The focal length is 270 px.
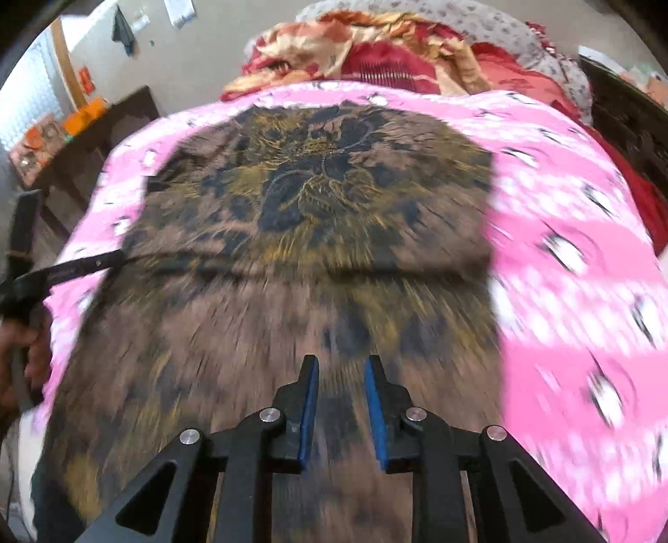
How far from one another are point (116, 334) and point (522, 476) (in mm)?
315

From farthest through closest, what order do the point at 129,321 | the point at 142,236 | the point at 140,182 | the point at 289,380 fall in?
the point at 140,182, the point at 142,236, the point at 129,321, the point at 289,380

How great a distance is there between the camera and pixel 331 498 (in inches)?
4.21

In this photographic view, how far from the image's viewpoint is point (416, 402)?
0.131 m

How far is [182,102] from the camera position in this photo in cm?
124.7

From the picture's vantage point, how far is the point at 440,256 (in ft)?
0.584

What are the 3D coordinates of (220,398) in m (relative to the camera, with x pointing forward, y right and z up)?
(0.150, -0.076, -0.082)

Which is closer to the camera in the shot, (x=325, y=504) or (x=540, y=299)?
(x=325, y=504)

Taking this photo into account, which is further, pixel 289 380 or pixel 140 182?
pixel 140 182

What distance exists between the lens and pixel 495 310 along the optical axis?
164mm

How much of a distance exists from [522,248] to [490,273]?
0.051 m

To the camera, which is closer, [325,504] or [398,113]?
[325,504]

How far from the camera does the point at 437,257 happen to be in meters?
0.179

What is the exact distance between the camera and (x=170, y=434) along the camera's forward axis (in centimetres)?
13.3

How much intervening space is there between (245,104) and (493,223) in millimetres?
424

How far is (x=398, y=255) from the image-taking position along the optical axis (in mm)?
188

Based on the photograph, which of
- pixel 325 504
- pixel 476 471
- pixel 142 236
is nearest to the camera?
pixel 476 471

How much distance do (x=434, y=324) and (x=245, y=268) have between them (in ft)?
0.495

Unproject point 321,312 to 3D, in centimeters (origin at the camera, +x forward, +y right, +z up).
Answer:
(18.2, -0.9, -2.9)

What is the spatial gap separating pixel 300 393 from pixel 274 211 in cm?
19.0

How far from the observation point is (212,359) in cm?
16.8

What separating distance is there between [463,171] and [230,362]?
0.267 metres

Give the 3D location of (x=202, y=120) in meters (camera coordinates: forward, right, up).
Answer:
(0.359, -0.221, 0.262)
